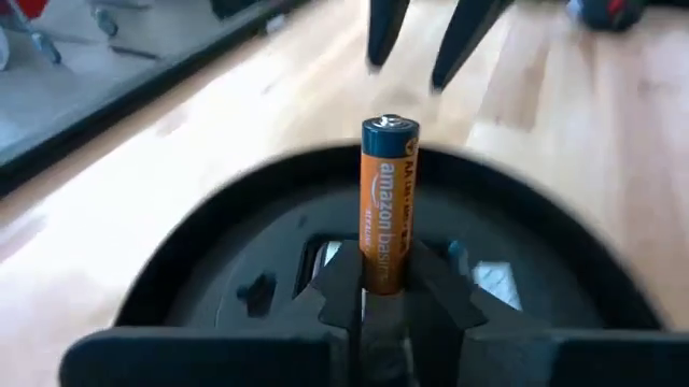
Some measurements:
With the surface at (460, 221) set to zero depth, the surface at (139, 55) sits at seventy-nine inches.
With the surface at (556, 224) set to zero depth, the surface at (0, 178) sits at three inches.
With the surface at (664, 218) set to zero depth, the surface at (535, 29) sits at eight inches.
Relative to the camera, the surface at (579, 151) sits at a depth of ten inches.
